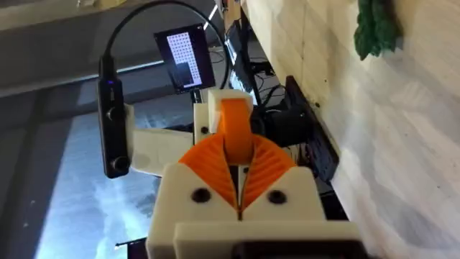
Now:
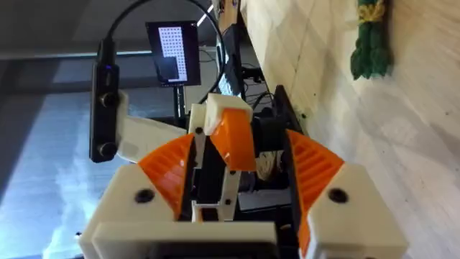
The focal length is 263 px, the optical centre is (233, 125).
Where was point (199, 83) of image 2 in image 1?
[214, 85]
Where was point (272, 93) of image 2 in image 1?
[283, 85]
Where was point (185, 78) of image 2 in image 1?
[199, 82]
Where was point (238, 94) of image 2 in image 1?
[251, 91]
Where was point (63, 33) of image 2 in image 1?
[80, 56]
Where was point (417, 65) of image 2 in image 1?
[431, 32]
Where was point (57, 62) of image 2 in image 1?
[79, 85]
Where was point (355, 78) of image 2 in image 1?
[362, 58]
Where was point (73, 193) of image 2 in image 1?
[111, 205]
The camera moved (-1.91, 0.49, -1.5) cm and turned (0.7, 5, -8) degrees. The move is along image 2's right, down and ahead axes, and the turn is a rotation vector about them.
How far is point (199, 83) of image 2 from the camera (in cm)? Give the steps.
Same point in image 1: (214, 85)
Lens distortion: small
Corrected for the turn = (214, 85) rotated by (-0.7, -5, 8) degrees = (196, 84)
Shift in x = 196 - 199 = -3 px, too small to triangulate
Depth: about 225.7 cm
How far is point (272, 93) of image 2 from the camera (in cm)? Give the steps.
Same point in image 1: (283, 85)
Lens distortion: small
Corrected for the turn = (283, 85) rotated by (-0.7, -5, 8) degrees = (264, 94)
Shift in x = 264 - 272 = -8 px, too small to triangulate
Depth: about 58.5 cm
